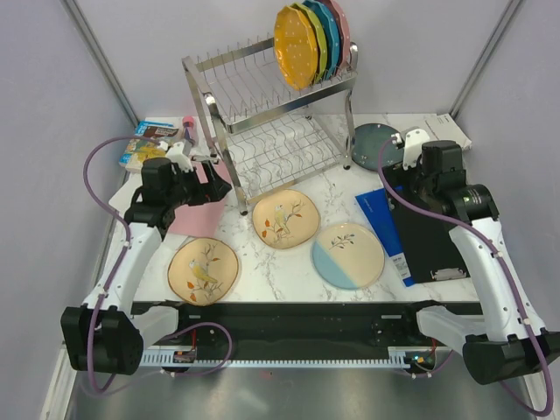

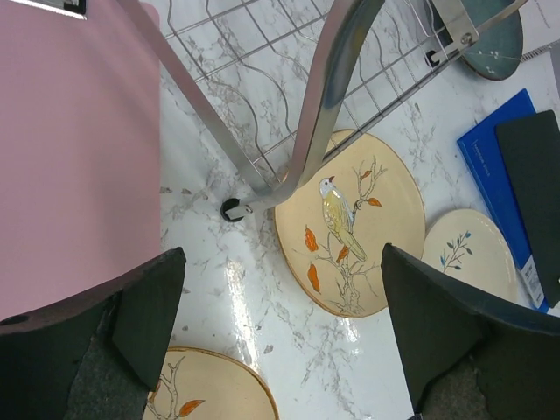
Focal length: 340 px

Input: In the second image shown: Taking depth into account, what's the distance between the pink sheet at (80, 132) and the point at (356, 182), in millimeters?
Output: approx. 280 mm
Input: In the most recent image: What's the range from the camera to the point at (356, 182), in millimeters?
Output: approx. 399 mm
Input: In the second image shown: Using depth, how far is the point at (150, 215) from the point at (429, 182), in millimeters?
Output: approx. 361 mm
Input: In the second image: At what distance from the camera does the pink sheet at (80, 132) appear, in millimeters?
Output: approx. 279 mm
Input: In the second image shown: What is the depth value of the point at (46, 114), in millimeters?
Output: approx. 269 mm
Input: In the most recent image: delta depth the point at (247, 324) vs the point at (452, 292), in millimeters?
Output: approx. 240 mm
